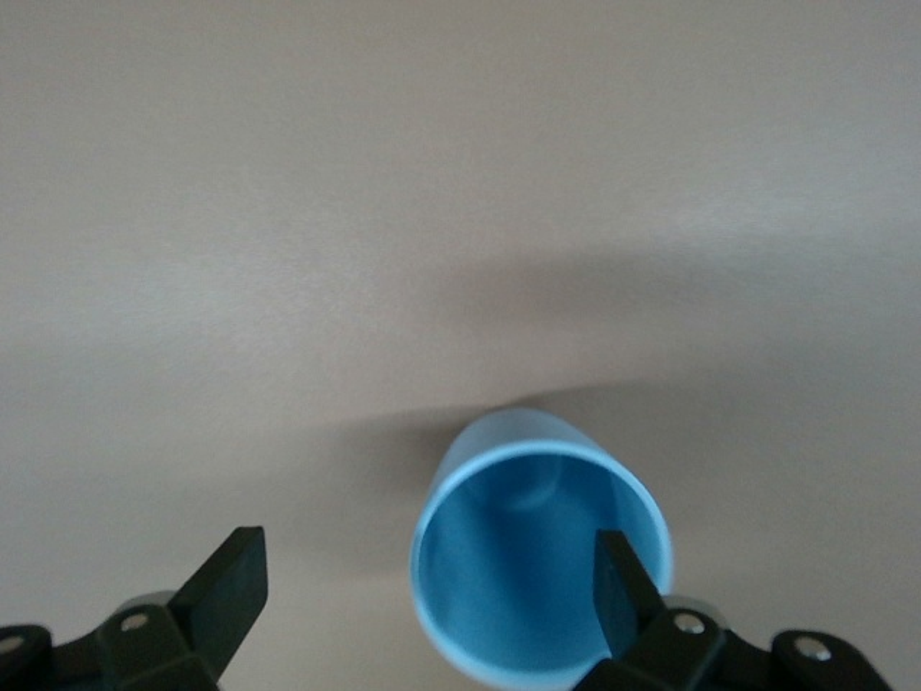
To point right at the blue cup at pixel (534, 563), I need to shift 3.8 cm to the right and 2.8 cm down.
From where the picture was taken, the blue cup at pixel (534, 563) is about 22.3 cm away.
